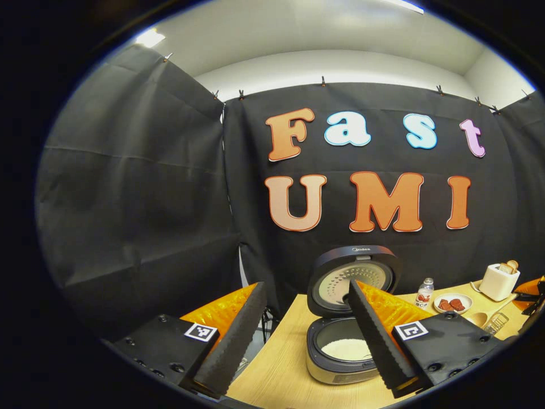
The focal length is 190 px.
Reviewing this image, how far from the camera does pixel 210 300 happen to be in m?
0.720

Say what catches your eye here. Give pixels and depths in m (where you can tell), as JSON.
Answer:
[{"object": "plate", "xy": [452, 303]}, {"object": "toaster", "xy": [499, 281]}, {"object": "bottle", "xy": [424, 293], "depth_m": 0.411}]

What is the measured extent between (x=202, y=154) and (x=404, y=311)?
0.966m

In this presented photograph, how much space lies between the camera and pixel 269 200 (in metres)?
0.946

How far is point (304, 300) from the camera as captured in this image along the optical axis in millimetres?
749

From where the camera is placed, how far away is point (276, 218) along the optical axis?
93.6 centimetres

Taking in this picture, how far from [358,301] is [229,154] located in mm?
1050

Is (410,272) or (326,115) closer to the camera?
(410,272)

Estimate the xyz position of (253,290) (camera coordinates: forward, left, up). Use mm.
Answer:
(134, 18, -79)

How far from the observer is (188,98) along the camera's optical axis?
2.365 ft

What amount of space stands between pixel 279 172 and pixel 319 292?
2.254 feet

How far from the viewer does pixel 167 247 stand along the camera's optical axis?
58.8 centimetres

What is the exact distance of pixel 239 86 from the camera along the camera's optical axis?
1031 millimetres

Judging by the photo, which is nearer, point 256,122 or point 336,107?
point 336,107

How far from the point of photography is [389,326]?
0.062m

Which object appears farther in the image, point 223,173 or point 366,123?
point 223,173

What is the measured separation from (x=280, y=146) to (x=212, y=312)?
3.006 ft

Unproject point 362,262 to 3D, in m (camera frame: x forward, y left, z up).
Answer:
(0.316, -0.178, -0.134)
